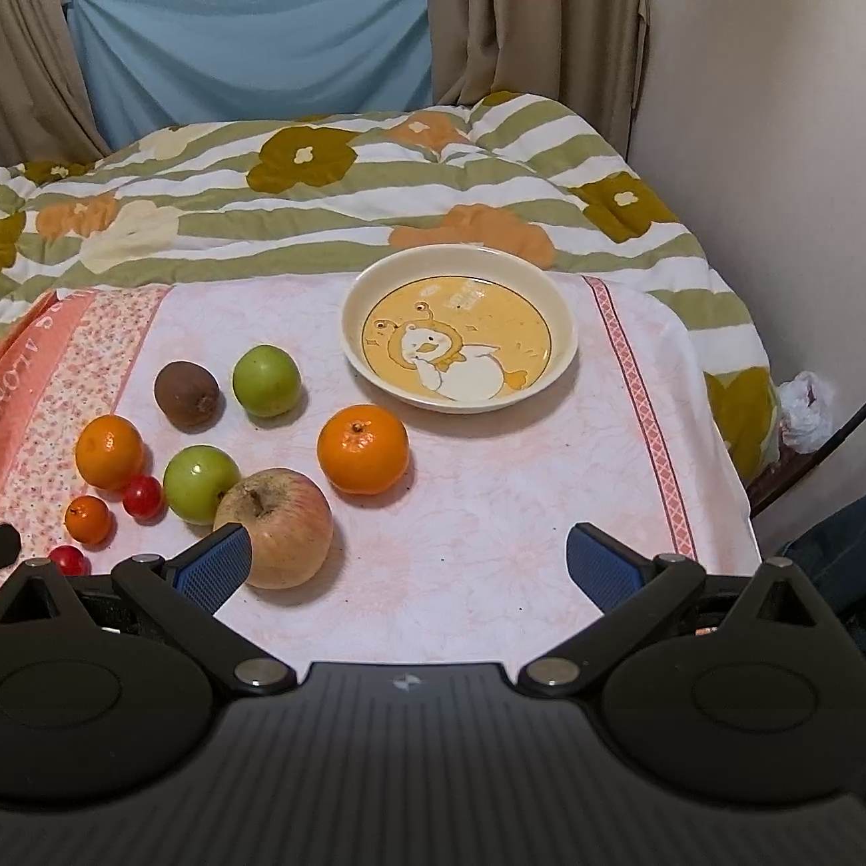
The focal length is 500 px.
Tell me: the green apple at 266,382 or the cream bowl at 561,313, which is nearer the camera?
The closer one is the green apple.
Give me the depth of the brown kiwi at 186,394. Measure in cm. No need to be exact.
It's about 36 centimeters away.
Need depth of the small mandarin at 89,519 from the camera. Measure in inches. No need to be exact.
Close to 12 inches.
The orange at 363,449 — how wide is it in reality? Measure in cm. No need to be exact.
It's about 6 centimeters across.
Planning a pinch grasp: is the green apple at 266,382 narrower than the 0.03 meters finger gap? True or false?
False
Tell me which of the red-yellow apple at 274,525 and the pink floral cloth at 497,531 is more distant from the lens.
That would be the pink floral cloth.
